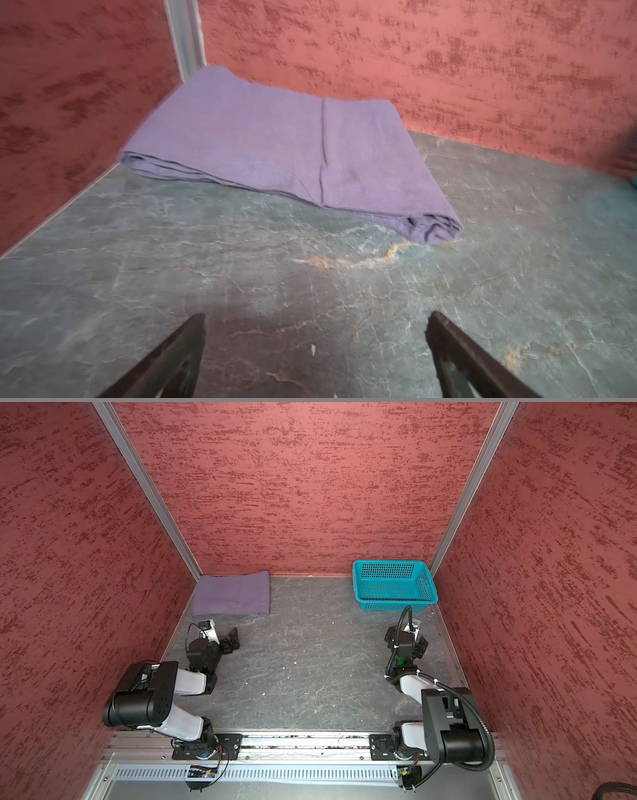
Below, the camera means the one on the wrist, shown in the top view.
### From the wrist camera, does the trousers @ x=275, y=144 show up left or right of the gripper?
left

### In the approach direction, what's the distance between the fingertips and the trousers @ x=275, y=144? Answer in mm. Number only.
201

